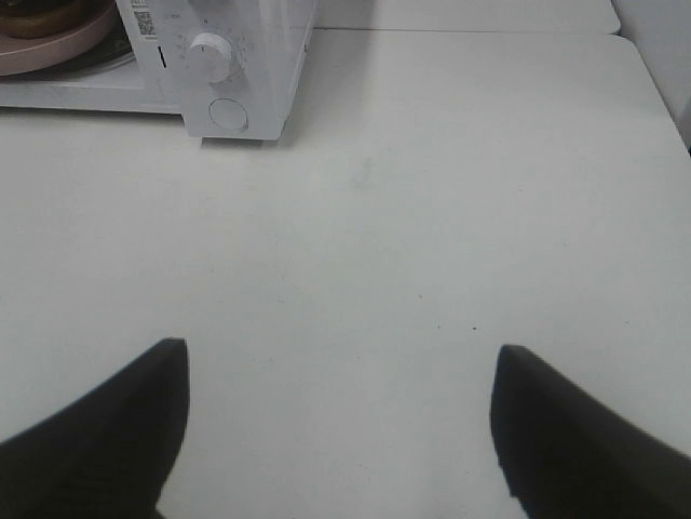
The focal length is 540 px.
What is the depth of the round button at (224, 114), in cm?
51.1
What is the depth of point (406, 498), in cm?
32.8
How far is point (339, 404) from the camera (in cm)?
36.8
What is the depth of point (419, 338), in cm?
39.9
